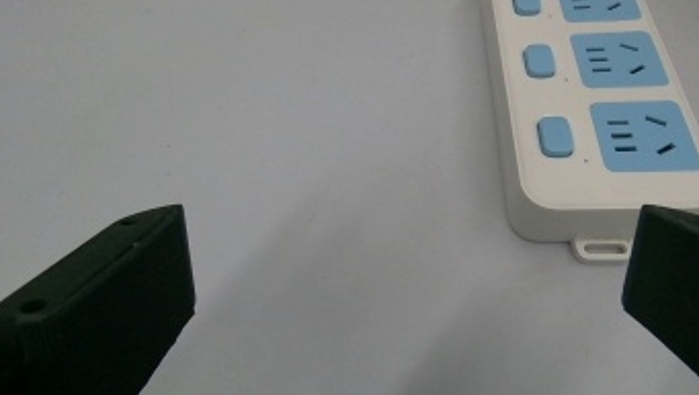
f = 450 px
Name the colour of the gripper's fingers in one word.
Black

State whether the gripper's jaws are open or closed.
open

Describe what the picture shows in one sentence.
A white power strip with light blue sockets and switches lies on a plain grey surface at the upper right, with two dark gripper fingers at the left and right edges.

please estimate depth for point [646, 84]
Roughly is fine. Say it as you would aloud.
one hundred seventy-six millimetres

